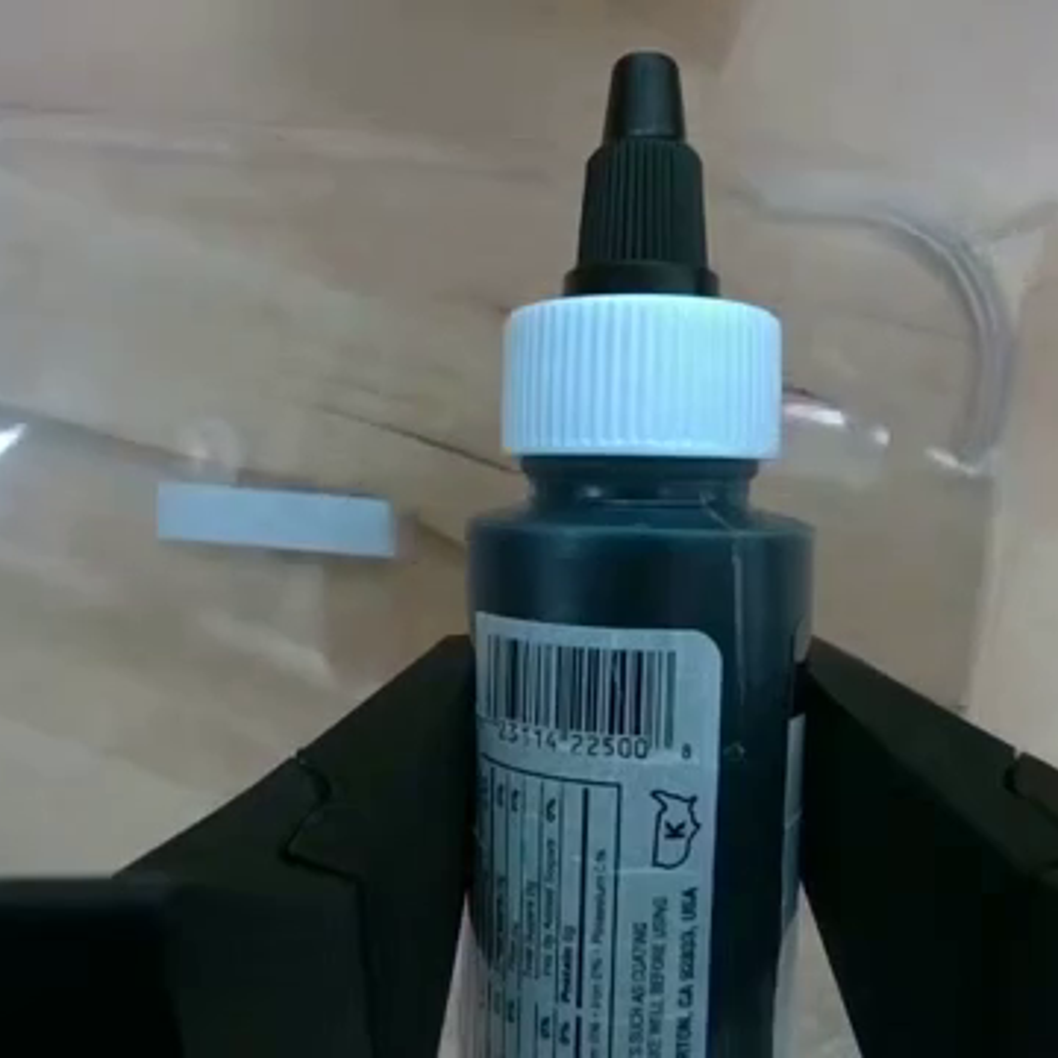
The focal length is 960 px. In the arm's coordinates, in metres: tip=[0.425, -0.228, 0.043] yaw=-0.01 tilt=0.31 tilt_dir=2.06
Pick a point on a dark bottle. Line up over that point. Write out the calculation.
Dark bottle: pixel (642, 733)
Going straight down, the gripper lands at: (645, 691)
Offset right in the picture ≈ 0.001 m
Offset up in the picture ≈ 0.002 m
Picture right, in the arm's axes = (cos(yaw), sin(yaw)) = (cos(-0.01), sin(-0.01)) = (1.000, -0.010)
Picture up, in the arm's axes = (-sin(yaw), cos(yaw)) = (0.010, 1.000)
Move = offset right × picture right + offset up × picture up = 0.001 × (1.000, -0.010) + 0.002 × (0.010, 1.000) = (0.001, 0.002) m
New position = tip + move = (0.425, -0.228) + (0.001, 0.002) = (0.426, -0.226) m
Distance to move = √(0.001² + 0.002²) = 0.002 m
Lined up to begin with (within 0.02 m)? 0.002 < 0.02, so yes
